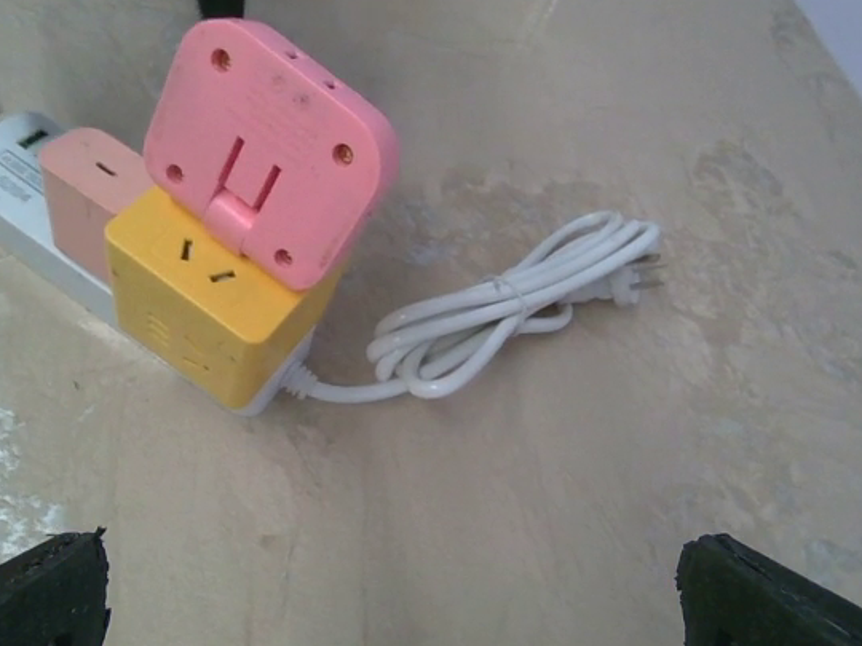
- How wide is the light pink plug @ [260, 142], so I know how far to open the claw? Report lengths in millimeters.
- 65 millimeters
